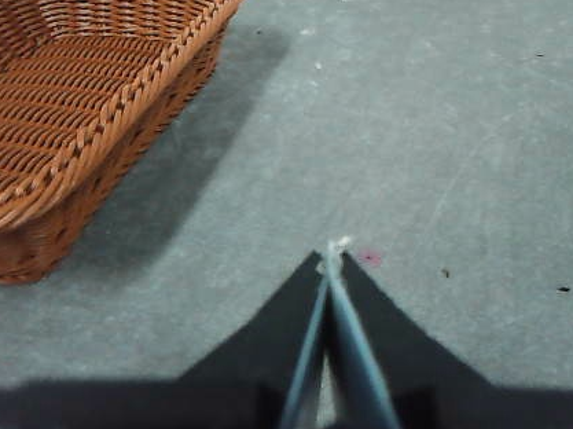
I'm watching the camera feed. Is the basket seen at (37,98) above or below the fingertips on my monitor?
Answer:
above
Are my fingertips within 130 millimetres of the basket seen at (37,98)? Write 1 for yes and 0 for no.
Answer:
0
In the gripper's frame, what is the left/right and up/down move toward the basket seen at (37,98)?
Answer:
left 192 millimetres and down 45 millimetres
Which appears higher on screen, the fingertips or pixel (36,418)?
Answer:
the fingertips
